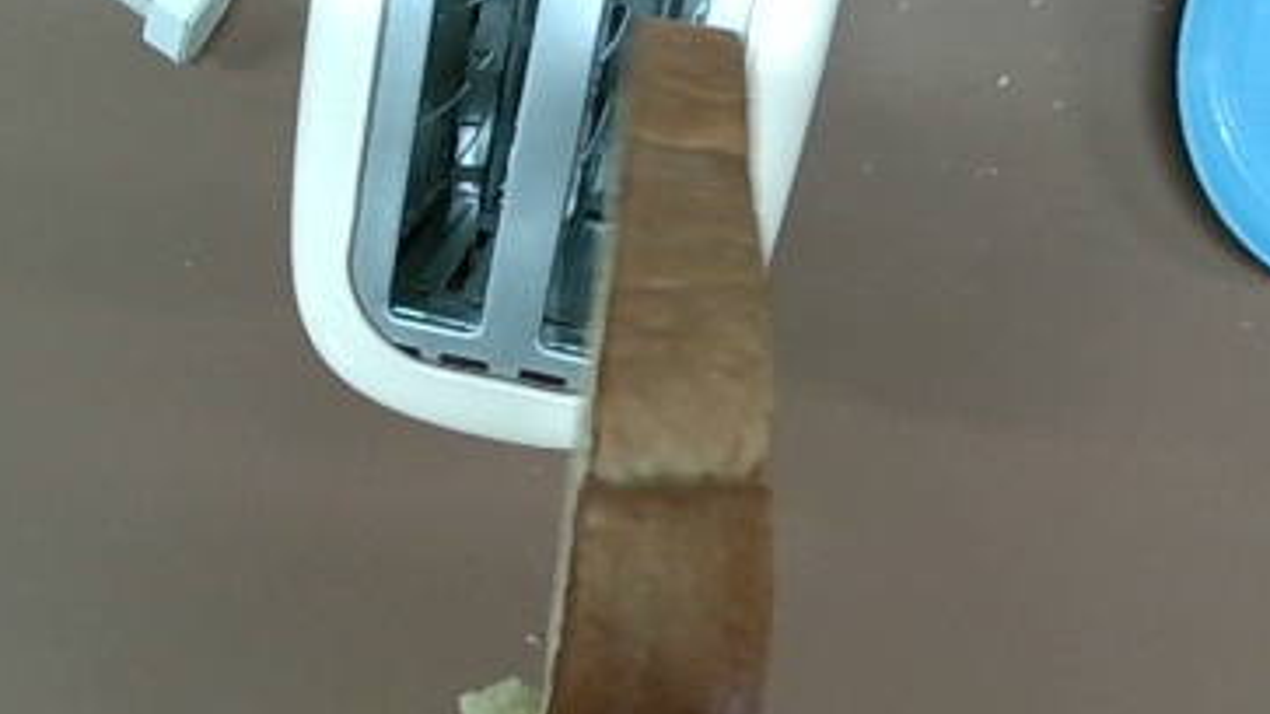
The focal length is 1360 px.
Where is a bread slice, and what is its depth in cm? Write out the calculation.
Pixel: (662, 530)
Opposite edges: (577, 480), (771, 506)
Size in the image = sqrt((771 - 577)^2 + (506 - 480)^2) = 196 px
Actual size: about 1.9 cm
Distance from the camera = focal length * actual size / size in the image = 1360 * 1.9 / 196 = 13.2 cm
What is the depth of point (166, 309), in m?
0.534
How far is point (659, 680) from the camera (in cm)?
12.7
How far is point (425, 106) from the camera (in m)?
0.343
